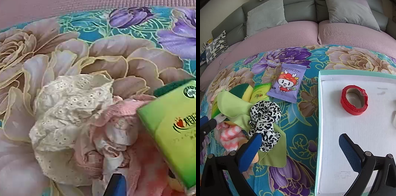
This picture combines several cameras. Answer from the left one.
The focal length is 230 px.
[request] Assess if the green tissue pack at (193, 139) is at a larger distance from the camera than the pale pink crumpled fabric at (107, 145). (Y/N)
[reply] N
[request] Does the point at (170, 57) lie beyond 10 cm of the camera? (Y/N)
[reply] Y
